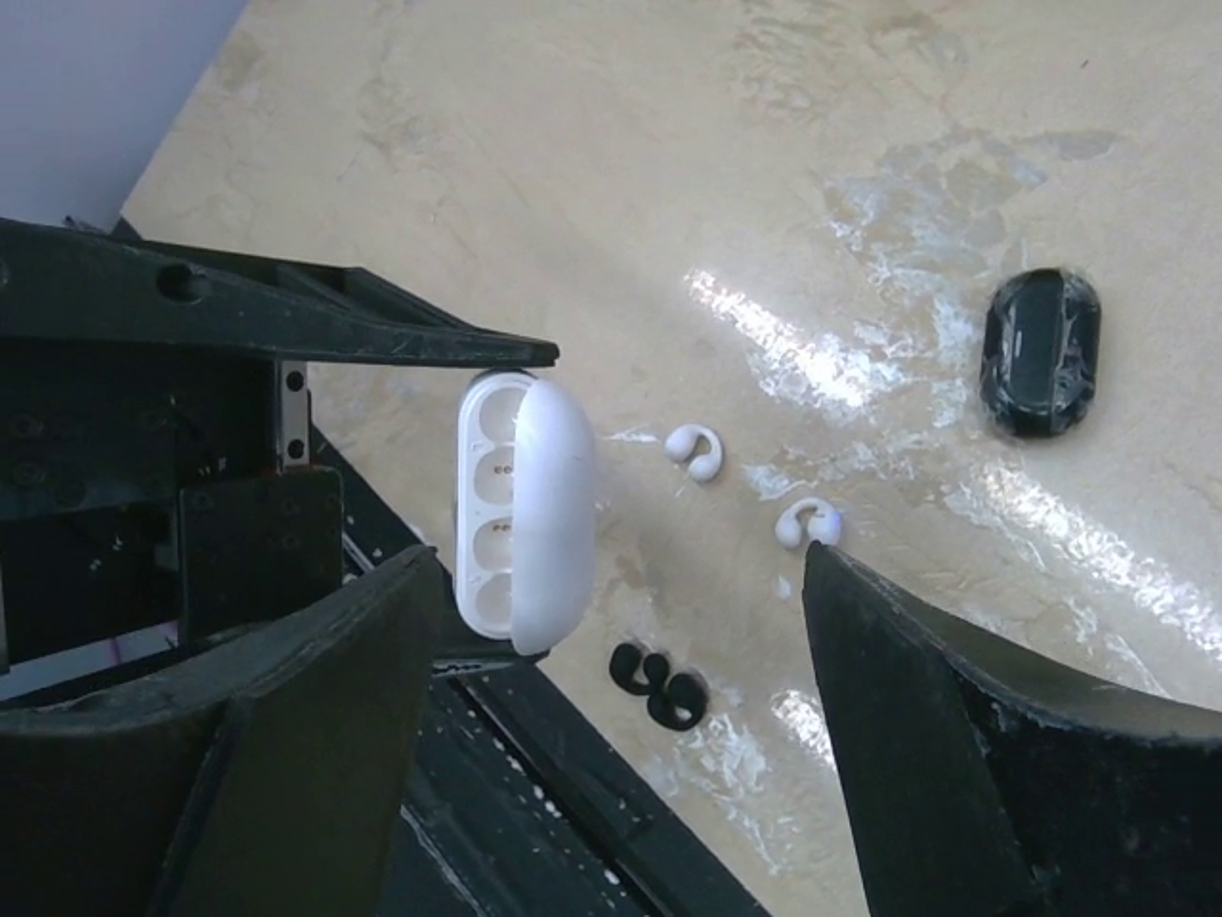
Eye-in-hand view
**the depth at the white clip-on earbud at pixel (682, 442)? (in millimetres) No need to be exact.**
The white clip-on earbud at pixel (682, 442) has a depth from the camera of 344mm.

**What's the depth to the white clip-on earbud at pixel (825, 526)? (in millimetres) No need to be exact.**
The white clip-on earbud at pixel (825, 526) lies at roughly 310mm from the camera.

